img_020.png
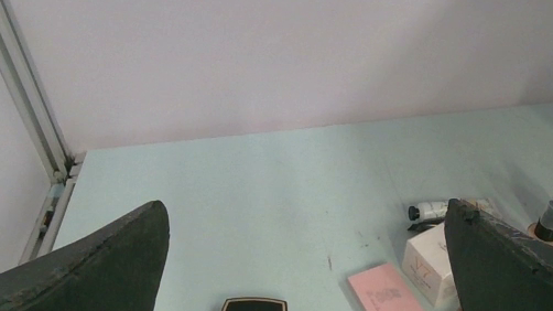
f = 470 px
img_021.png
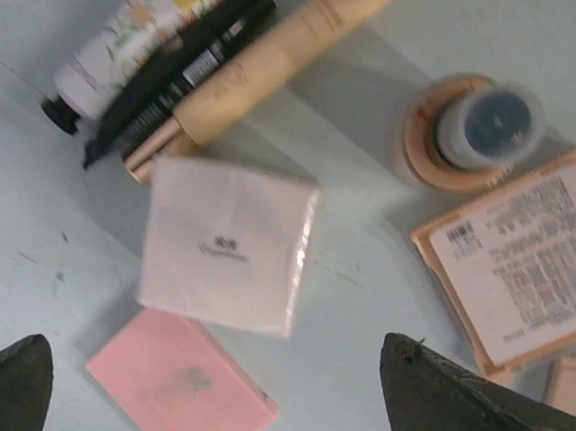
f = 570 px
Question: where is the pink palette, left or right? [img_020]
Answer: right

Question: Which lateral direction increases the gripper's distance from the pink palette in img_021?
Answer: right

